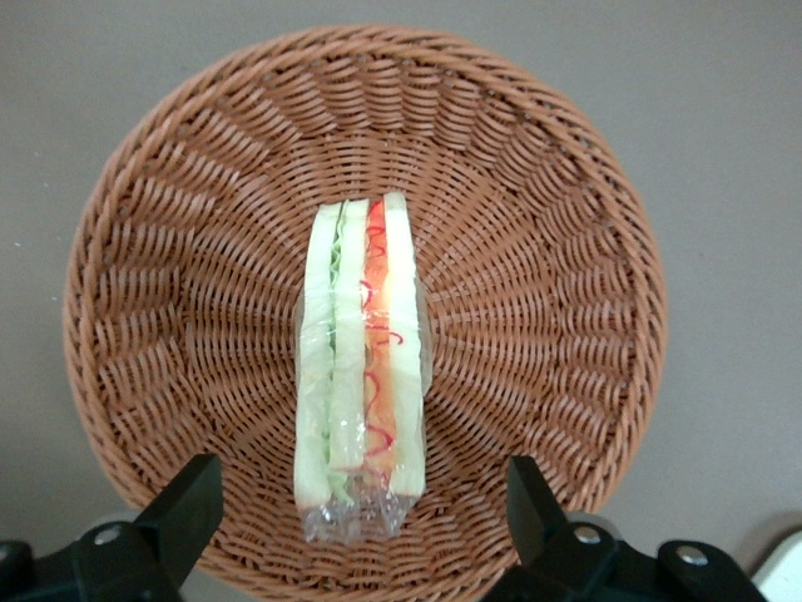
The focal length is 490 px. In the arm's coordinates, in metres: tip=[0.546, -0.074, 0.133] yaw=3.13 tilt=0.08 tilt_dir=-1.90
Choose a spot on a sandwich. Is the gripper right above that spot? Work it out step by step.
Sandwich: at (360, 364)
Going straight down, the gripper lands at: (369, 454)
Gap right in the image: about -0.004 m
Gap up in the image: about 0.028 m
Image right, in the arm's axes = (cos(yaw), sin(yaw)) = (cos(3.13), sin(3.13)) = (-1.000, 0.012)
Image up, in the arm's axes = (-sin(yaw), cos(yaw)) = (-0.012, -1.000)
Move = gap right * image right + gap up * image up = -0.004 * (-1.000, 0.012) + 0.028 * (-0.012, -1.000) = (0.004, -0.028) m
Target = tip + move = (0.546, -0.074) + (0.004, -0.028) = (0.550, -0.102) m
Distance to move = sqrt(0.004^2 + (-0.028)^2) = 0.028 m
Lined up (within 0.02 m)? 0.028 >= 0.02, so no
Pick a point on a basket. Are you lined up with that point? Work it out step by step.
Basket: at (550, 227)
Going straight down, the gripper lands at: (369, 454)
Gap right in the image: about 0.098 m
Gap up in the image: about 0.086 m
Image right, in the arm's axes = (cos(yaw), sin(yaw)) = (cos(3.13), sin(3.13)) = (-1.000, 0.012)
Image up, in the arm's axes = (-sin(yaw), cos(yaw)) = (-0.012, -1.000)
Move = gap right * image right + gap up * image up = 0.098 * (-1.000, 0.012) + 0.086 * (-0.012, -1.000) = (-0.099, -0.085) m
Target = tip + move = (0.546, -0.074) + (-0.099, -0.085) = (0.447, -0.159) m
Distance to move = sqrt((-0.099)^2 + (-0.085)^2) = 0.130 m
Lined up (within 0.02 m)? 0.130 >= 0.02, so no
